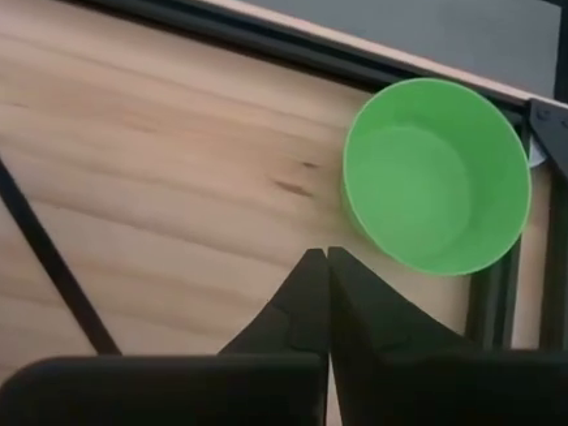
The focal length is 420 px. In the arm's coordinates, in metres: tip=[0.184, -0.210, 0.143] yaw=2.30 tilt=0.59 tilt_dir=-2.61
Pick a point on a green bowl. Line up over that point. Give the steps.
Green bowl: pixel (437, 175)
Going straight down, the gripper lands at: (270, 279)
Offset right in the image ≈ 0.114 m
Offset up in the image ≈ 0.071 m
Image right, in the arm's axes = (cos(yaw), sin(yaw)) = (cos(2.30), sin(2.30)) = (-0.666, 0.746)
Image up, in the arm's axes = (-sin(yaw), cos(yaw)) = (-0.746, -0.666)
Move = offset right * image right + offset up * image up = 0.114 * (-0.666, 0.746) + 0.071 * (-0.746, -0.666) = (-0.129, 0.038) m
Target = tip + move = (0.184, -0.210) + (-0.129, 0.038) = (0.055, -0.172) m
Length of the move = sqrt((-0.129)^2 + 0.038^2) = 0.134 m
Lined up already (within 0.02 m)? 0.134 >= 0.02, so no
